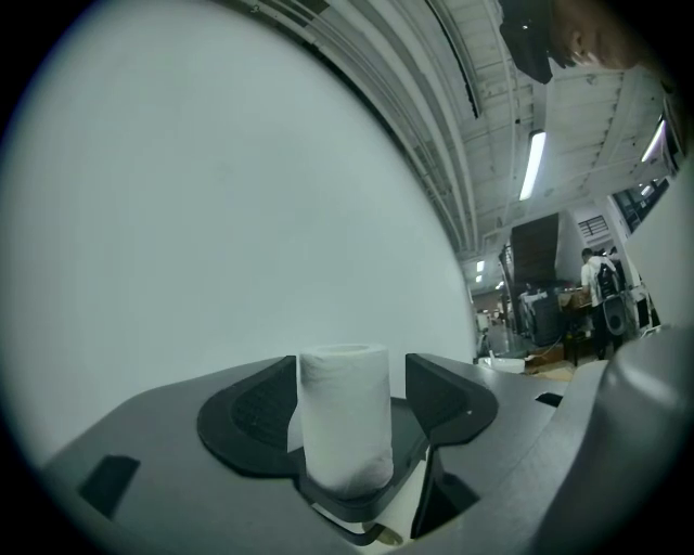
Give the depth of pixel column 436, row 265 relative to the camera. 35.3 in
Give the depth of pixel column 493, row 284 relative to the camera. 179.1 in
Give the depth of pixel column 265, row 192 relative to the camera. 6.1 in
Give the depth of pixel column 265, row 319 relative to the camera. 5.1 in
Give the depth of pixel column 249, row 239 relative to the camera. 5.3 in
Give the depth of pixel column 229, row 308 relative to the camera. 4.2 in
